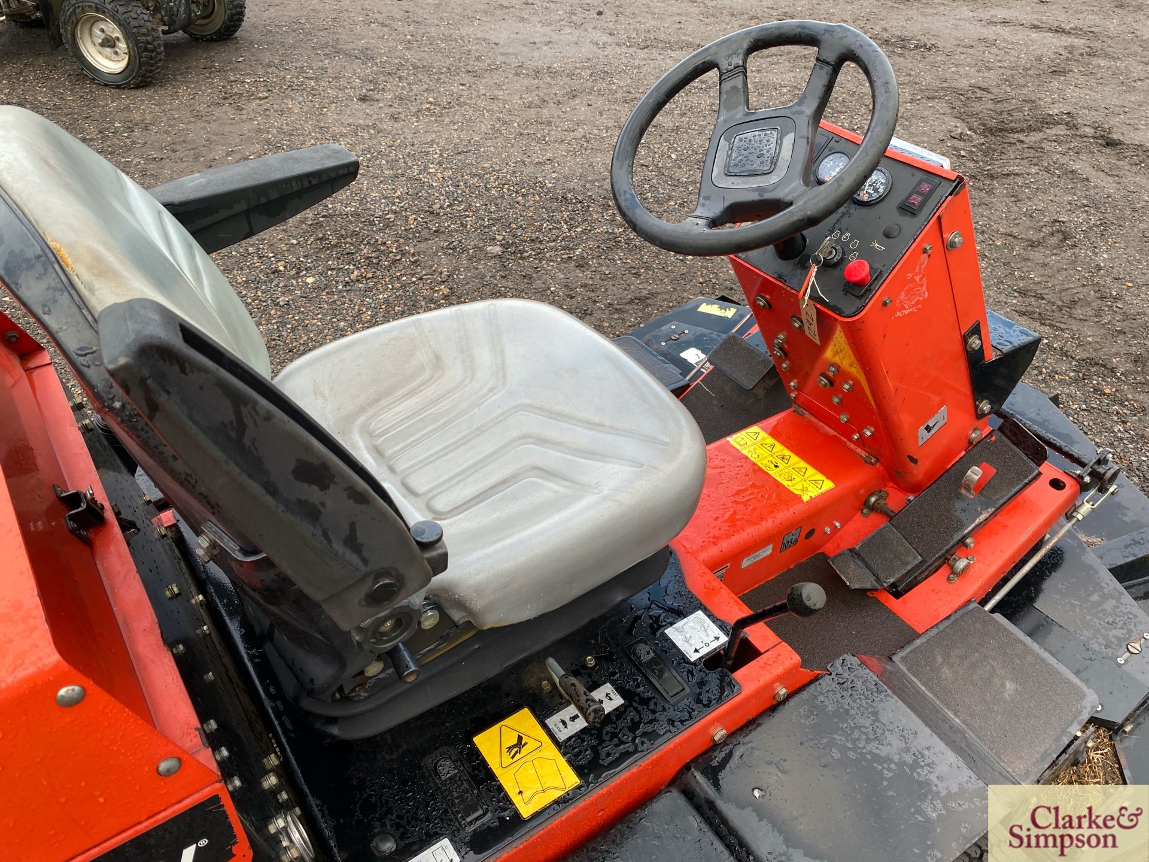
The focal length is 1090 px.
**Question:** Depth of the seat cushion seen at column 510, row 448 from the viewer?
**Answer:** 114.2 centimeters

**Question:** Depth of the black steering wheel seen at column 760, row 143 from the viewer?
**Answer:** 125.9 centimeters

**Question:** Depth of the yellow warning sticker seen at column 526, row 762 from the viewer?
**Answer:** 106.4 centimeters

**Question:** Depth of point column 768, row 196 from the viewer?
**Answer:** 121.8 centimeters

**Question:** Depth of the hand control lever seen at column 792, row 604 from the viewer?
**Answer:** 128.0 centimeters

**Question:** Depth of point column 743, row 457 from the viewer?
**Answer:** 145.2 centimeters

